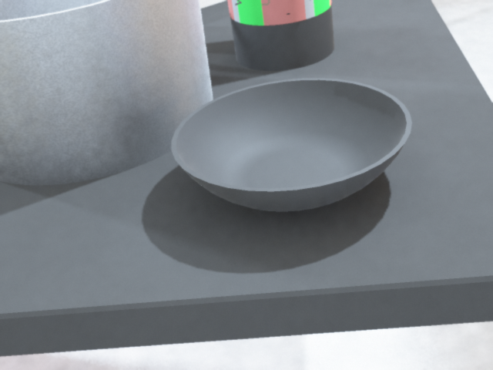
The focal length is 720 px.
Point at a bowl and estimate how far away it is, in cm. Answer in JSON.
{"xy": [292, 142], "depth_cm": 48.4}
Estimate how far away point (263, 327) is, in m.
0.372
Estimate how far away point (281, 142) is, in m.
0.485
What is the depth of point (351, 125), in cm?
47.2
